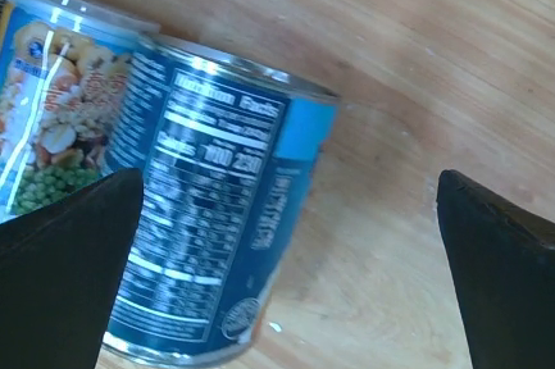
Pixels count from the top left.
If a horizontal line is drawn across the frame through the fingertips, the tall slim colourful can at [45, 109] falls above it.
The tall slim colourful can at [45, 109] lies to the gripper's left.
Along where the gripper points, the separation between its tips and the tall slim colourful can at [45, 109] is 47 millimeters.
